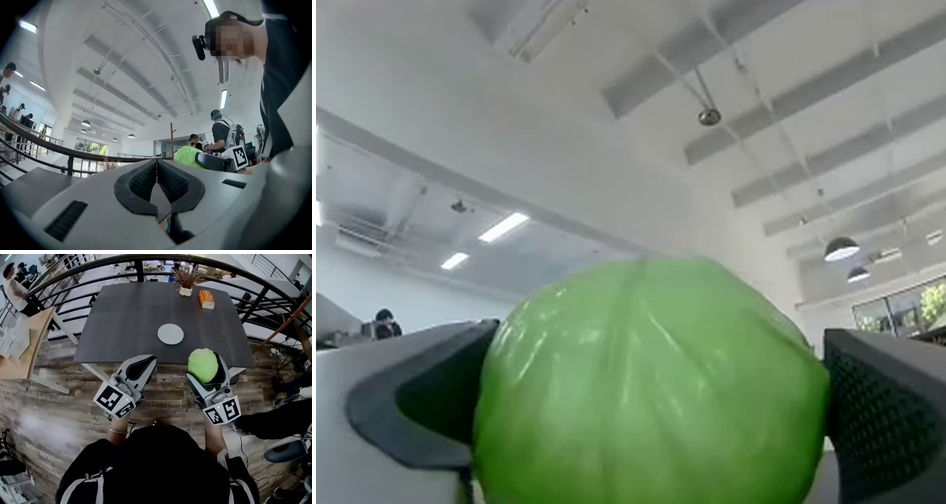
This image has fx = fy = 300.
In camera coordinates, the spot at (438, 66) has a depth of 5.8 feet.
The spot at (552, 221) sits 8.4 feet from the camera.
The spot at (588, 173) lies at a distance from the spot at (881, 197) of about 19.6 feet.
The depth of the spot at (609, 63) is 8.6 feet.
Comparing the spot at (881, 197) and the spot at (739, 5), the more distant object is the spot at (881, 197).
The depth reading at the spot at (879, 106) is 10.2 feet.
